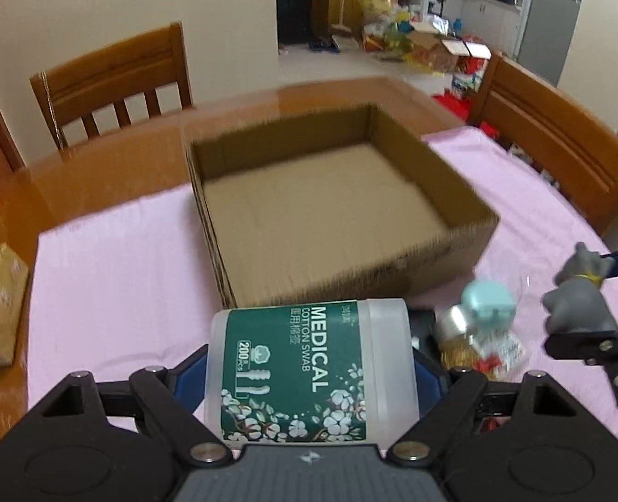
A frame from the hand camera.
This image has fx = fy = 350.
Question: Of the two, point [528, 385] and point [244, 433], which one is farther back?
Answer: point [244, 433]

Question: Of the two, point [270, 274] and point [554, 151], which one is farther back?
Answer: point [554, 151]

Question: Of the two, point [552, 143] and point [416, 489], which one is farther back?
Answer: point [552, 143]

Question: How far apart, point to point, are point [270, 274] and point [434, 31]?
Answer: about 3.455 m

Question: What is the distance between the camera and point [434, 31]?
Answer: about 2.699 m

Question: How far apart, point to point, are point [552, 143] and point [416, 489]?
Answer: about 0.657 m

